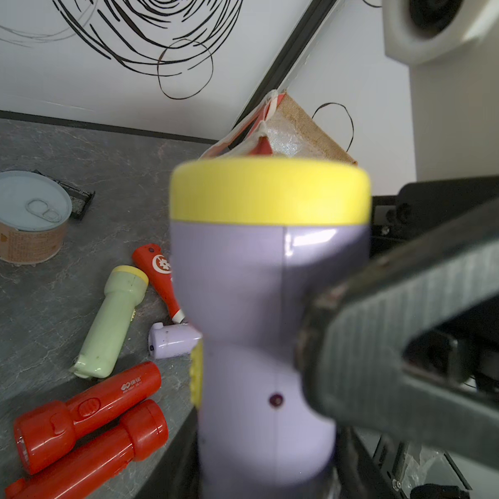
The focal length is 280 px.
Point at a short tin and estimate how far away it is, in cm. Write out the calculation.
Position in the image: (26, 216)
Edge pixels: (25, 171), (25, 264)
Apparent span = 264 − 171 = 93 px
Real span ≈ 9.7 cm
Distance = focal length × real span / apparent span = 280 × 9.7 / 93 = 29.2 cm
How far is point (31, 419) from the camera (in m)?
0.227
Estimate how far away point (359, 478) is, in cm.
6.6
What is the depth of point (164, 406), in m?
0.329
